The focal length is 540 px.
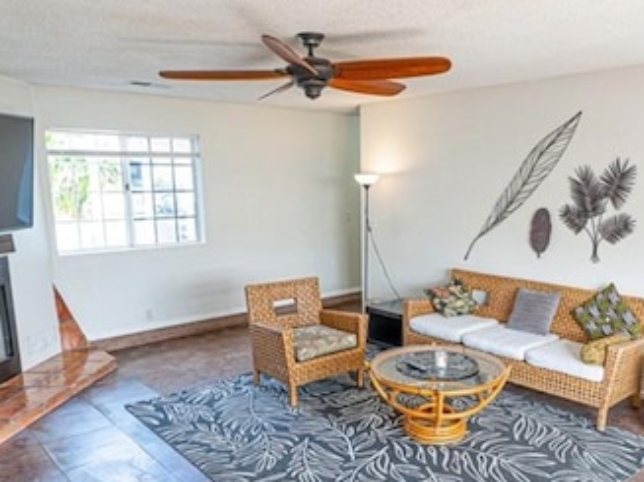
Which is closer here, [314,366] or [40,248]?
[314,366]

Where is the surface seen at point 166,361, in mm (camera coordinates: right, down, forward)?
(-1475, 1186, 5420)

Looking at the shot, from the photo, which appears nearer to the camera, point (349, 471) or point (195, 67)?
point (349, 471)

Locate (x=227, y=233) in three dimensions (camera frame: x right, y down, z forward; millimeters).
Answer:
(-1066, -66, 6588)

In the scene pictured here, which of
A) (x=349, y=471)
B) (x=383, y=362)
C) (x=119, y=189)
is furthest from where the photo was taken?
(x=119, y=189)

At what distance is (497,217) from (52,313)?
14.0 ft

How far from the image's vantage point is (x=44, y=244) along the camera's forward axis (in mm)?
5265

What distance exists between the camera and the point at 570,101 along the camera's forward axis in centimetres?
445

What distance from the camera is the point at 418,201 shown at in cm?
594

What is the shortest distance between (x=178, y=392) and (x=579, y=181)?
12.4 ft

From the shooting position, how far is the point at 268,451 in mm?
3454

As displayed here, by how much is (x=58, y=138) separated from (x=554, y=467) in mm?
5207

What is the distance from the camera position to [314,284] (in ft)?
16.7

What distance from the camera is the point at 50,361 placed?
204 inches

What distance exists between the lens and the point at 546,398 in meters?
4.09

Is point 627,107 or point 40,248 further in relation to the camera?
point 40,248

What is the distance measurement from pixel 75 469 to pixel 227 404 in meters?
1.15

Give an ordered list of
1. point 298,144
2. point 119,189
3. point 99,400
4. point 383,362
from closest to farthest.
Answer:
point 383,362 < point 99,400 < point 119,189 < point 298,144

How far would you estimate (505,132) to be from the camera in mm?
5005

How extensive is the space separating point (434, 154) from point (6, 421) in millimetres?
4364

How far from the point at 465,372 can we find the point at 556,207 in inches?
74.7

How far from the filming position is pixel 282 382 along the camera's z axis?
14.1 ft

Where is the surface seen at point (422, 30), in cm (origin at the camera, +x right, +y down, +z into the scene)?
(59, -119, 317)
